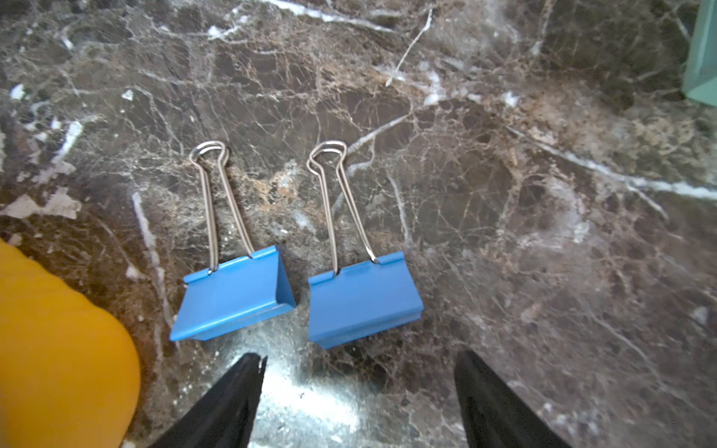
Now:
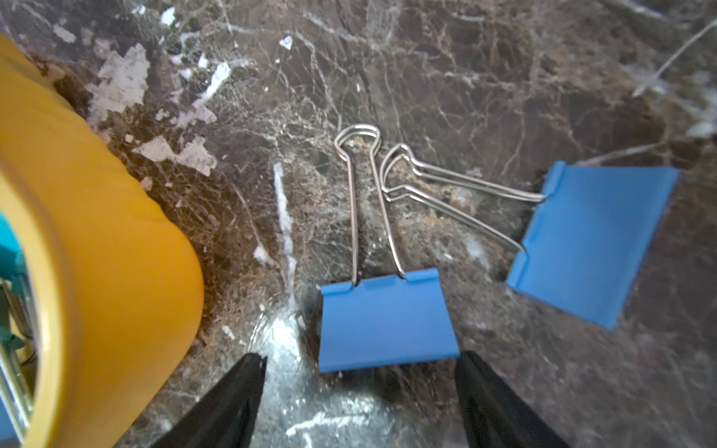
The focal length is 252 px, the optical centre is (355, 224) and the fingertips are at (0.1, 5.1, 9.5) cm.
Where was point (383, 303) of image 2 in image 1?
[232, 280]
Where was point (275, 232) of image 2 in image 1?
[142, 251]
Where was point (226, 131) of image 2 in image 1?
[86, 177]
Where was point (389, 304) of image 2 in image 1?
[236, 279]
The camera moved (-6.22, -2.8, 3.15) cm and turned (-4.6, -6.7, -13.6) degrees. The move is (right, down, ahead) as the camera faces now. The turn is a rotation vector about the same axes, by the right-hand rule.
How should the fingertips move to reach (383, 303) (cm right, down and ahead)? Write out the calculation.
Same point in image 1: (232, 280)
Lens distortion: small
Without the rotation = (232, 280) rotated by (4.6, 6.7, 13.6) degrees = (261, 232)
Shift in x = 261 - 383 = -122 px
Pixels from centre = 261 - 355 = -94 px
Depth = (focal length × move right - pixels from centre × move ahead) / shift = (252 × (-6.22) - (-94) × 3.15) / (-122) = (-1567.44 - (-296.1)) / (-122) = -1271.34 / (-122) = 10.4 cm
Right of the camera ≈ 1.2 cm
Down from the camera ≈ 3.1 cm
Offset = (right, down, depth) - fingertips = (1.2, 3.1, 10.4) - (0.1, 5.1, 9.5) = (1.1, -2.0, 0.9) cm
Would closing now pinch that exact spot? no
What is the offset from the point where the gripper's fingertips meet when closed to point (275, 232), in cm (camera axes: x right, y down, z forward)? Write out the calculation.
Same point in image 1: (142, 251)
Lens distortion: small
Without the rotation = (142, 251) rotated by (4.6, 6.7, 13.6) degrees = (190, 186)
Shift in x = 190 - 275 = -85 px
Pixels from centre = 190 - 355 = -165 px
Depth = (focal length × move right - pixels from centre × move ahead) / shift = (252 × (-6.22) - (-165) × 3.15) / (-85) = (-1567.44 - (-519.75)) / (-85) = -1047.69 / (-85) = 12.3 cm
Right of the camera = (x - centre x) × depth / focal length = (275 - 355) × 12.3 / 252 = -3.9 cm
Down from the camera = (y - centre y) × depth / focal length = (232 - 224) × 12.3 / 252 = 0.4 cm
Offset = (right, down, depth) - fingertips = (-3.9, 0.4, 12.3) - (0.1, 5.1, 9.5) = (-4.0, -4.7, 2.8) cm
Would closing now pinch that exact spot? no
